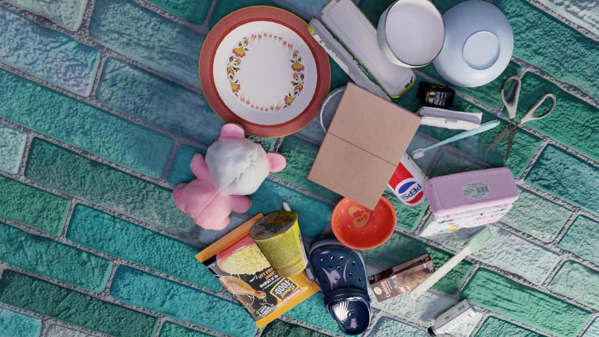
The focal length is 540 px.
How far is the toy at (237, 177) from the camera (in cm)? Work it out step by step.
Endpoints: (260, 143), (193, 219)
Real size ≈ 18.9 cm
Apparent size = √((260 − 193)² + (219 − 143)²) = 101 px
Depth = focal length × real size ÷ apparent size = 540 × 18.9 ÷ 101 = 101.0 cm
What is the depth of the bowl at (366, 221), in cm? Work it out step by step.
Endpoints: (330, 221), (396, 221)
Real size ≈ 13.2 cm
Apparent size = 396 − 330 = 66 px
Depth = focal length × real size ÷ apparent size = 540 × 13.2 ÷ 66 = 108.0 cm
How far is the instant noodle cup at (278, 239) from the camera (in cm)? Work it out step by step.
Endpoints: (264, 216), (303, 270)
Real size ≈ 13.1 cm
Apparent size = √((303 − 264)² + (270 − 216)²) = 67 px
Depth = focal length × real size ÷ apparent size = 540 × 13.1 ÷ 67 = 105.6 cm
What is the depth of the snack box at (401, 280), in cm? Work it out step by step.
Endpoints: (372, 290), (434, 265)
Real size ≈ 14.3 cm
Apparent size = √((434 − 372)² + (290 − 265)²) = 67 px
Depth = focal length × real size ÷ apparent size = 540 × 14.3 ÷ 67 = 115.3 cm
